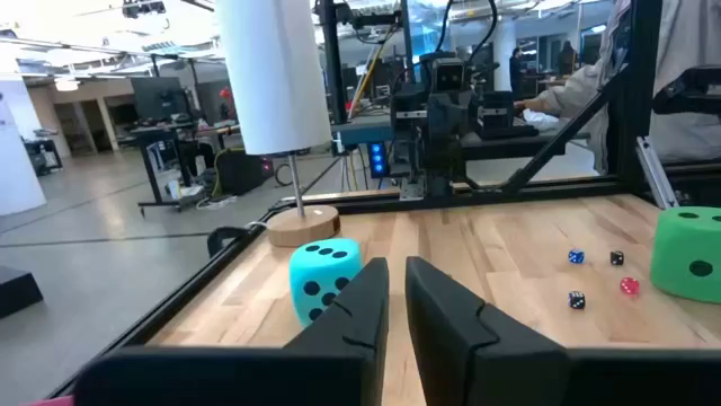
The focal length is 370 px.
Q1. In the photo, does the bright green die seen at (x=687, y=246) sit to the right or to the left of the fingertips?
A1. right

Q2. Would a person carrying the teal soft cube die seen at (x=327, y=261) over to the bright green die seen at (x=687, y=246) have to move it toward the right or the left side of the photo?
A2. right

